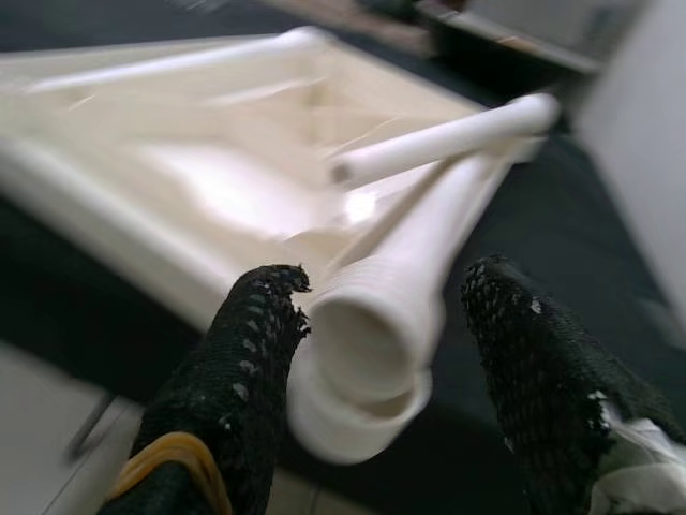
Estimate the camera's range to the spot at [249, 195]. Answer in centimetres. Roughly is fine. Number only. 31
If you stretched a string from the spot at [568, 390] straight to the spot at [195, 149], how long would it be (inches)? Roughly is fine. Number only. 12
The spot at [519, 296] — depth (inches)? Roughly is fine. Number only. 3
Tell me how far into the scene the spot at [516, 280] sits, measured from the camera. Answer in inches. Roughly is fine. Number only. 3
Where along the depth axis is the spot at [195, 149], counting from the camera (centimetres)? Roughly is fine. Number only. 32
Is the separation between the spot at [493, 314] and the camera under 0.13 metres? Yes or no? Yes.
